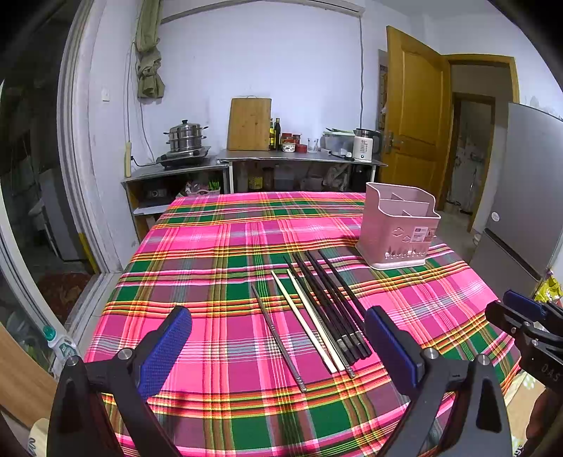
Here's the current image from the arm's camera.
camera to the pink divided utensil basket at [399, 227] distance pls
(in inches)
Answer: Depth: 13.2 inches.
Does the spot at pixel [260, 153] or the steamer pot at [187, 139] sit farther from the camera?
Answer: The more distant is the spot at pixel [260, 153].
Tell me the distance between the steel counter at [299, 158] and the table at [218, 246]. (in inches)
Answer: Approximately 41.9 inches.
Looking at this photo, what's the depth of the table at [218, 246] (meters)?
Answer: Somewhere near 0.427 meters.
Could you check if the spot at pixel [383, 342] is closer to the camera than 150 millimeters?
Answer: Yes.
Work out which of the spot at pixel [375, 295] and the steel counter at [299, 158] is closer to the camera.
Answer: The spot at pixel [375, 295] is nearer the lens.
